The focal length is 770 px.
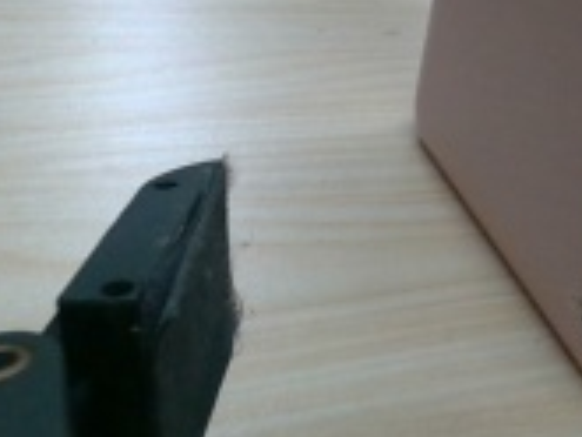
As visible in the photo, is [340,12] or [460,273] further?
[340,12]

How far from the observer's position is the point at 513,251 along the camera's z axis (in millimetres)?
214

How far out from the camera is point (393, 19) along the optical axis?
36.0cm

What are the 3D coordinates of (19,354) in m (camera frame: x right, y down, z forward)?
(-0.024, 0.012, 0.071)

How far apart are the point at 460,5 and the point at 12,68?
0.159m

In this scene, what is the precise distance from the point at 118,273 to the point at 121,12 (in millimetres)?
273

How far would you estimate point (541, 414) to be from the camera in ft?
0.579

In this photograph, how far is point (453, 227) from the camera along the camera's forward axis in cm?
23.1

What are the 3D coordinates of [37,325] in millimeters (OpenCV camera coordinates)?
(-58, 24, 184)

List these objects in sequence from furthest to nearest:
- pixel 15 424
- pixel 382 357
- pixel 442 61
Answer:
1. pixel 442 61
2. pixel 382 357
3. pixel 15 424

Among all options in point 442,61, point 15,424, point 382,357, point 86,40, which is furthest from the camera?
point 86,40

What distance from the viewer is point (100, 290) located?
7.4cm

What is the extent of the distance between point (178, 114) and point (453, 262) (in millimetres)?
108

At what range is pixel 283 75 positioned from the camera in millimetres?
297

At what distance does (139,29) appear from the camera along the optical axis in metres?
0.314

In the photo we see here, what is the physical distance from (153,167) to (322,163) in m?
0.054

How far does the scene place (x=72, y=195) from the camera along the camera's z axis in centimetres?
22.4

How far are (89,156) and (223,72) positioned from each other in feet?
0.242

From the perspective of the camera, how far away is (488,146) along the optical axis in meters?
0.220

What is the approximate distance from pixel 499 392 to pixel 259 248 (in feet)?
0.243

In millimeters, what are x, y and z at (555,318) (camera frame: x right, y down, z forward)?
(69, 26, 196)

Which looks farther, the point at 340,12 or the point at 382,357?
the point at 340,12

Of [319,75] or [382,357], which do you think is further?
[319,75]
